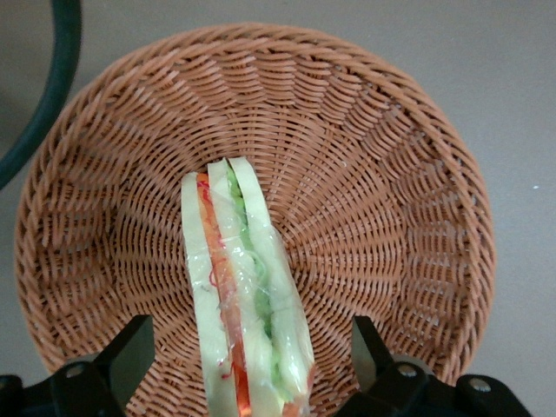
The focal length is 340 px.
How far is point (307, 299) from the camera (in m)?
0.25
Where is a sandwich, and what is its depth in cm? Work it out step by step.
Pixel: (248, 303)
Edge pixels: (193, 298), (293, 283)
Span in pixels = √((293 − 193)² + (298 − 283)²) = 101 px
True span ≈ 5.0 cm
Depth = focal length × true span / span in pixels = 340 × 5.0 / 101 = 16.8 cm
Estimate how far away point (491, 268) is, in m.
0.20
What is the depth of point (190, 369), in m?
0.26
